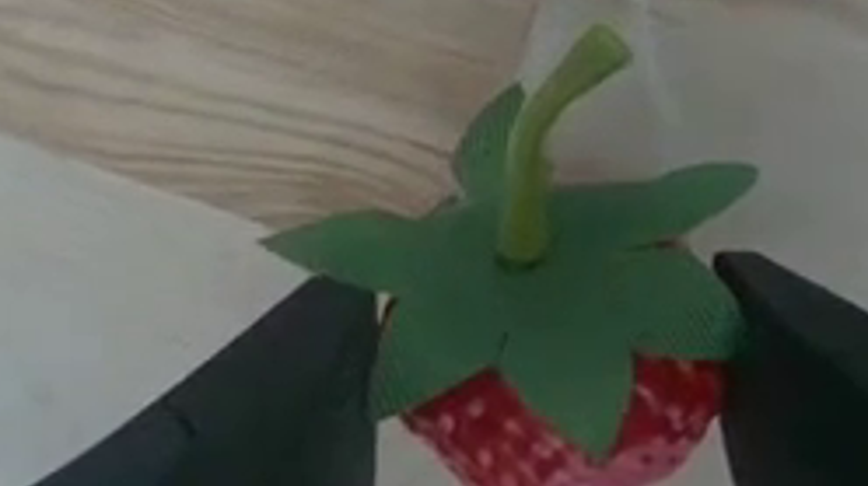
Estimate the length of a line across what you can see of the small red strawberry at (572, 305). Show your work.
True size ≈ 3.8 cm
Edge pixels: (465, 141), (677, 467)
Size in pixels = √((677 − 465)² + (467 − 141)²) = 389 px
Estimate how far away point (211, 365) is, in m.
0.08
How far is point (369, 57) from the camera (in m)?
0.12
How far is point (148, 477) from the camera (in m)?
0.06
